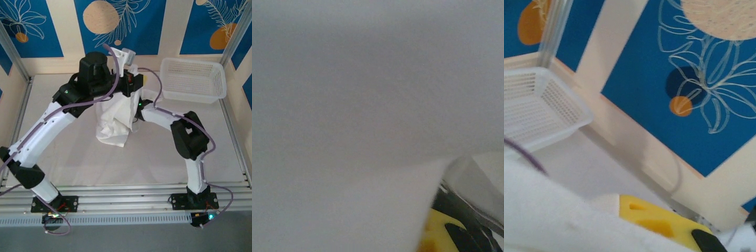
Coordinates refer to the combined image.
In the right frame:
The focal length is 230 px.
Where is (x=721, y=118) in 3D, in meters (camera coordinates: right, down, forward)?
(0.234, -0.019, 0.603)

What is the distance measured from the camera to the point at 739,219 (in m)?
0.69

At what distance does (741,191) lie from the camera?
655mm

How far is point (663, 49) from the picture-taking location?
0.60 m

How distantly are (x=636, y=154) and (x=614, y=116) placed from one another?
14.5cm

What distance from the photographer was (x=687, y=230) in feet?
0.21

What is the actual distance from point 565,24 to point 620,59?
213 mm

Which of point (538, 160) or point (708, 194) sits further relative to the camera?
point (708, 194)

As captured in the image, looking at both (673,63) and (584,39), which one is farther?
(584,39)

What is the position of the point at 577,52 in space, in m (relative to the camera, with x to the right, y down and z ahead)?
(-0.167, -0.234, 0.718)

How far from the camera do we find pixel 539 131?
66.7 centimetres

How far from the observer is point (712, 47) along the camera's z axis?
0.55 metres

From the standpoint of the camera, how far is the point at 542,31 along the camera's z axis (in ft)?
2.27

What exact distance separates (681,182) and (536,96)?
55.2 cm

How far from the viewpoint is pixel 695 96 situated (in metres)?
0.61

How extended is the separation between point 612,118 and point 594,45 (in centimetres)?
23.4
